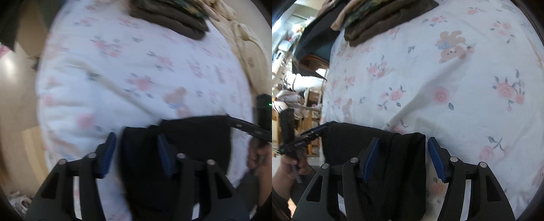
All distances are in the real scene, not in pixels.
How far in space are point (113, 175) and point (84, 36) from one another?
0.218 m

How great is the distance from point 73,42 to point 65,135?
14.0 cm

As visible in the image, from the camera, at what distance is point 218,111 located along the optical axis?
0.207 metres

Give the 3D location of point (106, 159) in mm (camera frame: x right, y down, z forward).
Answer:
(-25, 41, 77)

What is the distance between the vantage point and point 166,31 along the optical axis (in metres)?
0.207

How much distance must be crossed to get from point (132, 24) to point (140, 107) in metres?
0.187

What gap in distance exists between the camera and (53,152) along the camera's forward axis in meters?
0.092

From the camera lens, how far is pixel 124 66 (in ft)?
0.485

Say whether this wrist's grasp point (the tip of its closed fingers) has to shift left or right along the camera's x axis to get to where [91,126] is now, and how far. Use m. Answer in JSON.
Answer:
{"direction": "left", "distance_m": 0.051}

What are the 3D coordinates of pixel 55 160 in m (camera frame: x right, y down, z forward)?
(-0.105, 0.066, 0.092)

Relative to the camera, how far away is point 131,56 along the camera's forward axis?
0.156 m

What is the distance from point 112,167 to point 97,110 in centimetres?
7.0

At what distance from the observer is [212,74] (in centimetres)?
23.3

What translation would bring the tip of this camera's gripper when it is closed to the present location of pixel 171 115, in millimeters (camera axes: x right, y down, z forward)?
(54, -24, 26)

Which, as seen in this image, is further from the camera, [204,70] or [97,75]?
[204,70]

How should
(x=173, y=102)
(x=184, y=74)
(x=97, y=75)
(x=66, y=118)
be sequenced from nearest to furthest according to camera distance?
(x=66, y=118) → (x=97, y=75) → (x=173, y=102) → (x=184, y=74)

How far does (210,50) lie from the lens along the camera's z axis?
0.270 meters

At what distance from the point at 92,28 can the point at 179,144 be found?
0.804ft

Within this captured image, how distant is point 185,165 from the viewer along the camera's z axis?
0.064 metres

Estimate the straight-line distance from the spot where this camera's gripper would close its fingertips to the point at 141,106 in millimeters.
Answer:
41

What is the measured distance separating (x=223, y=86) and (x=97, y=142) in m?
0.366

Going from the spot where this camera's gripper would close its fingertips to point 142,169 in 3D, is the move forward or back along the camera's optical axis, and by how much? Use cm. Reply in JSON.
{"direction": "back", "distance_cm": 2.2}

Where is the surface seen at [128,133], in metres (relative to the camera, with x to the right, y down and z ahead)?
(-0.010, 0.029, 0.124)

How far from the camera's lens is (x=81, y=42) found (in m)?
0.126

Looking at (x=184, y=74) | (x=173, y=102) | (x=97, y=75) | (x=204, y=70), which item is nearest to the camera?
(x=97, y=75)

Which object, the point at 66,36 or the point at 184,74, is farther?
the point at 184,74
